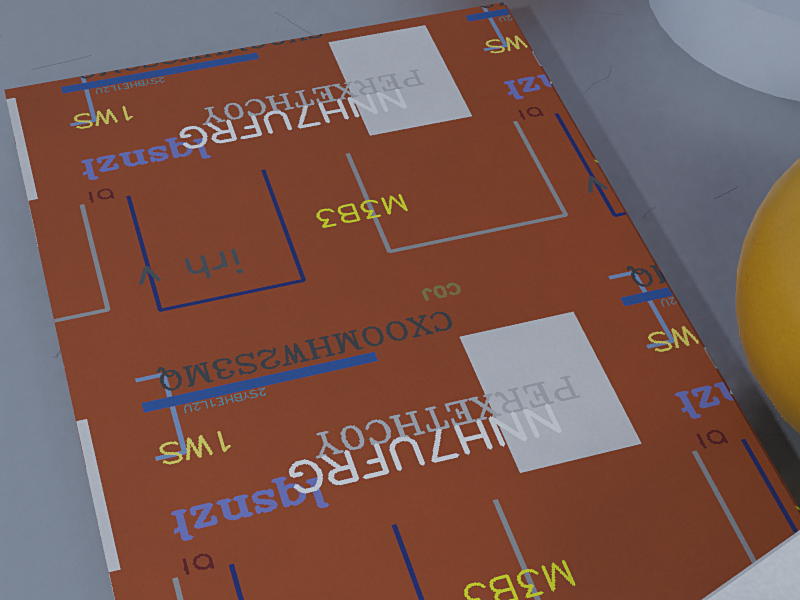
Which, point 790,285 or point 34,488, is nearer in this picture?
point 790,285

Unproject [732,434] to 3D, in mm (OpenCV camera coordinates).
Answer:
(66, 27, 318)

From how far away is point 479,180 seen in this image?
0.368 meters

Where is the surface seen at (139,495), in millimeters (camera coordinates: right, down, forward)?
(-49, 37, 306)

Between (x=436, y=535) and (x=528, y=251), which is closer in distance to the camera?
(x=436, y=535)

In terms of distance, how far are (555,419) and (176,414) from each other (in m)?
0.075

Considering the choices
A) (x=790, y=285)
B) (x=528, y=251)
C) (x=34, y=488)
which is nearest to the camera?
(x=790, y=285)

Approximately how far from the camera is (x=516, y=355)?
33.1cm

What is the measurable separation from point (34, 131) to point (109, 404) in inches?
3.42

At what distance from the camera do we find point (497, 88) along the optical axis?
15.37 inches

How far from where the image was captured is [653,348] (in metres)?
0.333

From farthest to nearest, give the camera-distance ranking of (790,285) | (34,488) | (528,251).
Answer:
(528,251), (34,488), (790,285)

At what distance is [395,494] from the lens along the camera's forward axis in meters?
0.307

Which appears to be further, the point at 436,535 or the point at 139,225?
the point at 139,225

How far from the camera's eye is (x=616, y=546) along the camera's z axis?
0.299 m

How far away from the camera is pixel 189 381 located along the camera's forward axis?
32.5 centimetres

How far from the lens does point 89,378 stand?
0.326 metres

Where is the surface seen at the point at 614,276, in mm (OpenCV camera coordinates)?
(46, -5, 347)

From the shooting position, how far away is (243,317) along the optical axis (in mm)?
338

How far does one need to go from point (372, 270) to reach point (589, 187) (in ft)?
0.184

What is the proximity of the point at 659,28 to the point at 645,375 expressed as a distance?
0.455 ft

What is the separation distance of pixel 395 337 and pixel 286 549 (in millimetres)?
57

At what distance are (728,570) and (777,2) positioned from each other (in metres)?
0.166
